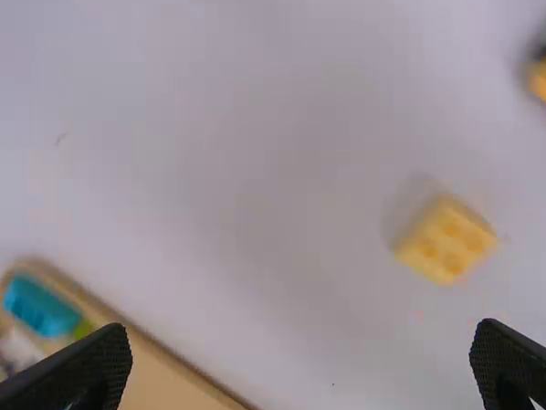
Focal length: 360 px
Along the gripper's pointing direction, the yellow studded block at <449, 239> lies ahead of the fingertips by 9 cm.
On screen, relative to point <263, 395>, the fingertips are higher.
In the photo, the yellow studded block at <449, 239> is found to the right of the gripper.
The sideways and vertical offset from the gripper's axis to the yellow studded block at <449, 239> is 8 cm to the right and 2 cm down.
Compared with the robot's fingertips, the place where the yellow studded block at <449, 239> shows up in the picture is higher.
